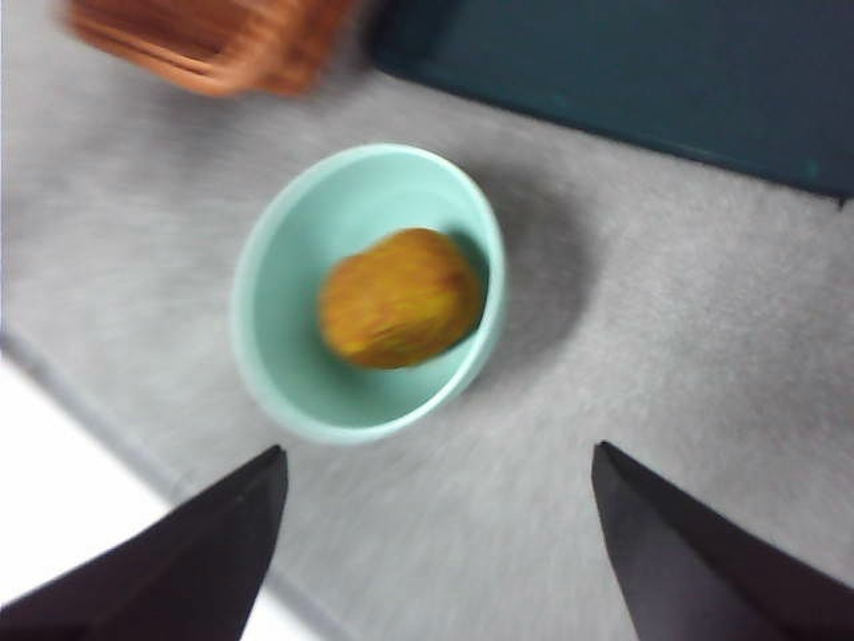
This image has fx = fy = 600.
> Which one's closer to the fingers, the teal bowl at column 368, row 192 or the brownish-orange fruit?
The brownish-orange fruit.
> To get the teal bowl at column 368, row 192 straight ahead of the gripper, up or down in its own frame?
Up.
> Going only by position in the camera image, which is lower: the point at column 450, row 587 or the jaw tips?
The point at column 450, row 587.
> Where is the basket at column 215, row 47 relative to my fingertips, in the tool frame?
13.9cm to the left, 9.4cm up, 31.2cm forward.
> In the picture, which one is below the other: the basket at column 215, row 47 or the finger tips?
The finger tips.
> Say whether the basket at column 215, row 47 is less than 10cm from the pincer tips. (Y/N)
N.
